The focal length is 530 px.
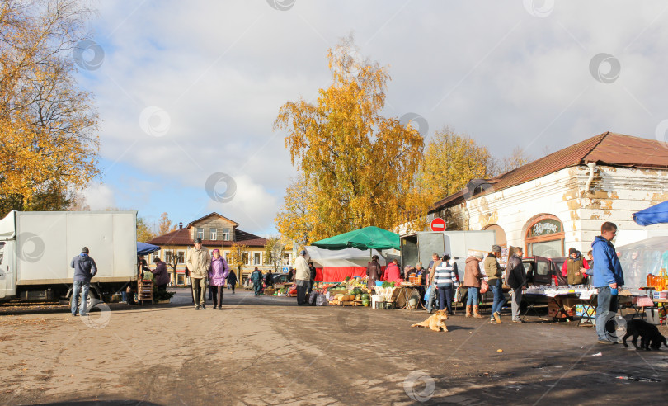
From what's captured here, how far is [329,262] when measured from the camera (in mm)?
30172

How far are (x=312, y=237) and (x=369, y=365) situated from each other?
68.6 ft

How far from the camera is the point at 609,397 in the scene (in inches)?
201

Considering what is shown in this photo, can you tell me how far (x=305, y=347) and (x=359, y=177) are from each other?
18.4 m

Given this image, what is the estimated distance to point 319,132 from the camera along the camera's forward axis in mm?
26641

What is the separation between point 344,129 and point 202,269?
13295mm

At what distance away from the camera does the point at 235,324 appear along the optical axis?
1153cm

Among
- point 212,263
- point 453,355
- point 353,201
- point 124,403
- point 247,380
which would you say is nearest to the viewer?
point 124,403

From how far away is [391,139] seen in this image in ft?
88.3

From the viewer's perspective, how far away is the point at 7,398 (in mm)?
5348

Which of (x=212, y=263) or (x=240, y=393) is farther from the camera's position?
(x=212, y=263)

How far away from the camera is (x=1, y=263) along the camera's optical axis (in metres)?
16.2

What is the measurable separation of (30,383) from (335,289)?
15.6 meters

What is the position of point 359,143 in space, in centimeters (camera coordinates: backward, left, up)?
(-2697, -133, 302)

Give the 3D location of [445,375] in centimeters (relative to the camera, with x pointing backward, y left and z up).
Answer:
(-624, -133, -204)

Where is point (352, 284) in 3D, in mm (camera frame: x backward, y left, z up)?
(-21422, -755, -3307)

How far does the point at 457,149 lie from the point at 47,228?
34.3m

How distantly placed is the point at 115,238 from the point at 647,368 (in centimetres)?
1551

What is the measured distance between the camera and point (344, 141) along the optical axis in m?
26.6

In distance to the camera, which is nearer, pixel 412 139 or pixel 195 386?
pixel 195 386

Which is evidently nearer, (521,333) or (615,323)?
(615,323)

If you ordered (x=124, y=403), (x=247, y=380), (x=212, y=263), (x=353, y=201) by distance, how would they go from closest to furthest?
(x=124, y=403)
(x=247, y=380)
(x=212, y=263)
(x=353, y=201)

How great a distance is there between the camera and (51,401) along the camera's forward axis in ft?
16.9
